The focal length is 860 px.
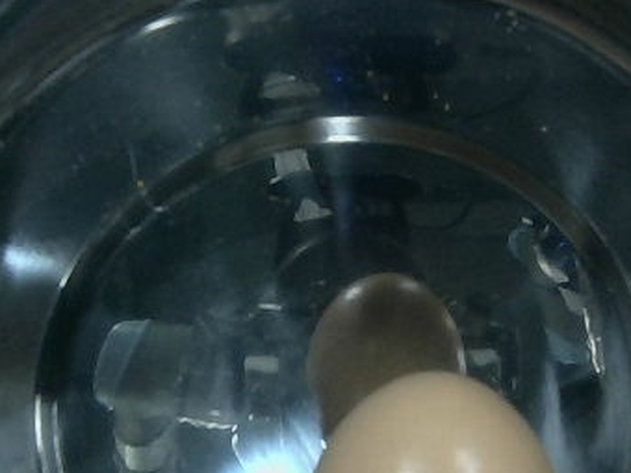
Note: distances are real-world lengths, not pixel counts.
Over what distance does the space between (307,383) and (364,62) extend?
0.215 feet

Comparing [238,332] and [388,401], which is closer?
[388,401]

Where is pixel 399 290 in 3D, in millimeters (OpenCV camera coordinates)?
(17, 11, 172)

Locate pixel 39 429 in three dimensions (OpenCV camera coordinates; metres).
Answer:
(-0.056, 0.040, 0.178)

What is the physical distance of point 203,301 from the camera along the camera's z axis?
0.174m

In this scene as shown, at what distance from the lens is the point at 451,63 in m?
0.151

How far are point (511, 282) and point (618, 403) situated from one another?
0.036 metres

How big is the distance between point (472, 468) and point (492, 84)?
67 millimetres

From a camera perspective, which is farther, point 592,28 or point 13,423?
point 13,423

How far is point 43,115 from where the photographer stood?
149 millimetres

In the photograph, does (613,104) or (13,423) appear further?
(13,423)

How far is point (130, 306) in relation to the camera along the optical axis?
17.5 centimetres

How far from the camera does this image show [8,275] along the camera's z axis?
164mm

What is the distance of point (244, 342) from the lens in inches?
6.89

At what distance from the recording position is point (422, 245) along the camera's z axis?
0.564 ft

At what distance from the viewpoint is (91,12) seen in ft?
0.444

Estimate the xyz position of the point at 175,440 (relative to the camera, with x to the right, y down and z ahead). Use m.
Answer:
(-0.029, 0.043, 0.179)

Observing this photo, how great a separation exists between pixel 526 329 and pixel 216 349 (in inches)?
2.52

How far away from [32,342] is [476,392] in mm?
88

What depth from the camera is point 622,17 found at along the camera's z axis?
0.433ft
